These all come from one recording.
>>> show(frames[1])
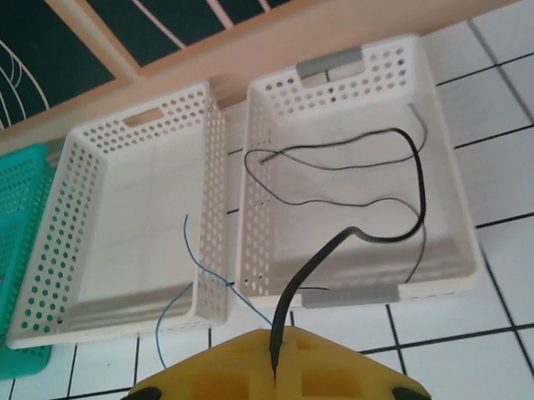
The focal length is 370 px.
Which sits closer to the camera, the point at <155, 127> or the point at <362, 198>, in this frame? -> the point at <362, 198>
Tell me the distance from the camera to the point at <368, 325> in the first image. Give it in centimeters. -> 36.3 centimeters
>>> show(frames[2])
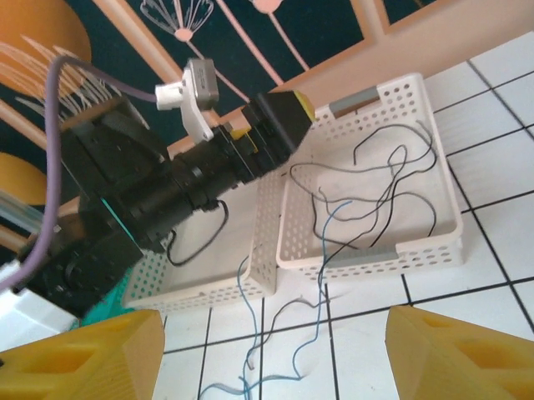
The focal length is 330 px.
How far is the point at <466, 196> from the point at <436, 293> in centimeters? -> 13.7 centimeters
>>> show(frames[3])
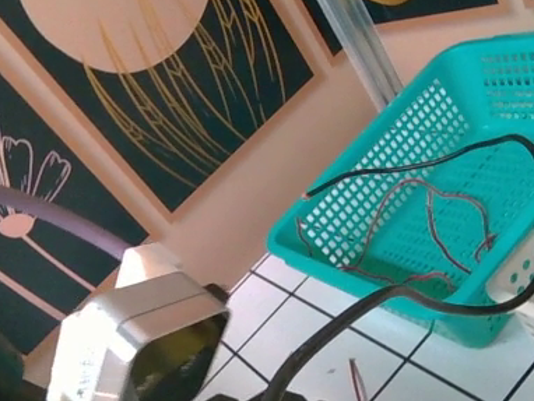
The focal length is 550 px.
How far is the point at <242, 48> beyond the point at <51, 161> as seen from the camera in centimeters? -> 11.4 centimeters
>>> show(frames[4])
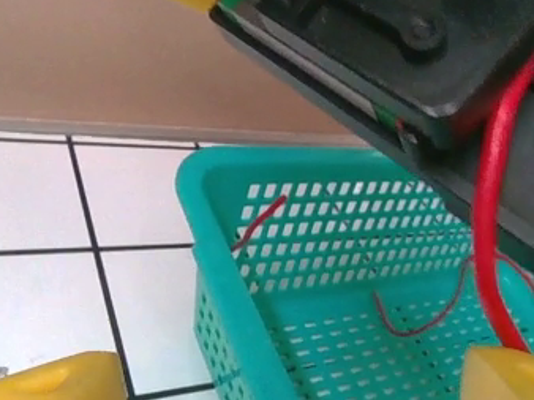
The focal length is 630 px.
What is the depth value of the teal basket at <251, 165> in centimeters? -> 32.5 centimeters
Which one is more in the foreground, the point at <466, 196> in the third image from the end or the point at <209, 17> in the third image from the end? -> the point at <466, 196> in the third image from the end
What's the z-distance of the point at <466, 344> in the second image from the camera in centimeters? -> 7.0 centimeters
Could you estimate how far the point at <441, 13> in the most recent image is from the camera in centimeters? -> 8.2 centimeters
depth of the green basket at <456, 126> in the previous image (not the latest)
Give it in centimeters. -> 70.3 centimeters
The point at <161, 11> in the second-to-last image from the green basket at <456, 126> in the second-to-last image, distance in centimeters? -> 40.2 centimeters
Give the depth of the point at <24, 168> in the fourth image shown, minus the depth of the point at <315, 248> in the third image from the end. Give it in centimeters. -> -8.0 centimeters
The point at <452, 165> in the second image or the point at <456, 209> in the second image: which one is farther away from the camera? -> the point at <452, 165> in the second image
